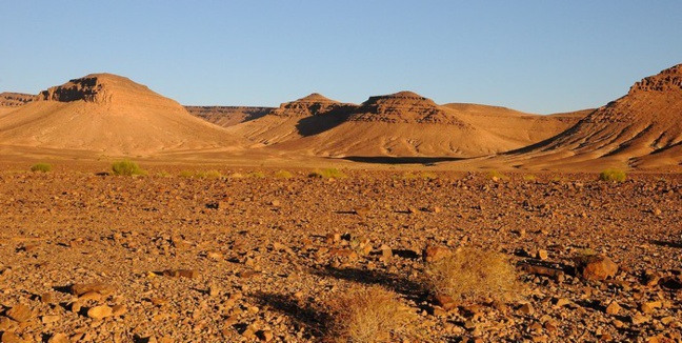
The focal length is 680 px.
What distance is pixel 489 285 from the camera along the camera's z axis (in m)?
8.16

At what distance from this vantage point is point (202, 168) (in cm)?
4553

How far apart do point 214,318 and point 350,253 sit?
376 centimetres

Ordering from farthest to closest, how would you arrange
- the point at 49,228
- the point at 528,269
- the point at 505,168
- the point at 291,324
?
the point at 505,168 → the point at 49,228 → the point at 528,269 → the point at 291,324

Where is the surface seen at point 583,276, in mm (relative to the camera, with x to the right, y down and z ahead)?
(3202, 1382, 9031)

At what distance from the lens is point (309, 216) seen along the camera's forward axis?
1579 centimetres

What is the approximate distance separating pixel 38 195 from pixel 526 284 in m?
16.4

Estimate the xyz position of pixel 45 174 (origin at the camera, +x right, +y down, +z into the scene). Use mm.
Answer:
(-13694, 122, 31734)

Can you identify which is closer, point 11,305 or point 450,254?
point 11,305

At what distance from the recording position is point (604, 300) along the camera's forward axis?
803 centimetres

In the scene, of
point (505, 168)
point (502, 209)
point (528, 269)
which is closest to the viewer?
point (528, 269)

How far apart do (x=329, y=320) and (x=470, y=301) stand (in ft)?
6.04

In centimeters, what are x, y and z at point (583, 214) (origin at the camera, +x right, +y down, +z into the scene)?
(561, 99, 1582)

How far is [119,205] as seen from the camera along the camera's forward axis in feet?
57.4

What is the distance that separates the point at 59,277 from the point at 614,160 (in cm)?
6314

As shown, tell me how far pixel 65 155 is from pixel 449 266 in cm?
7097

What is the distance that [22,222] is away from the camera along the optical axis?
47.0 ft

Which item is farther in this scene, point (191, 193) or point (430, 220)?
point (191, 193)

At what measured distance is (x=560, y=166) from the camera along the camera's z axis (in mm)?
61594

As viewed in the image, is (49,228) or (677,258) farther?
(49,228)

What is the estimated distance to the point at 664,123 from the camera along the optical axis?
7894cm

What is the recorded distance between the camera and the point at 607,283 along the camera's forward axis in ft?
28.6

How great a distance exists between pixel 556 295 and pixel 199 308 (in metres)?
4.25
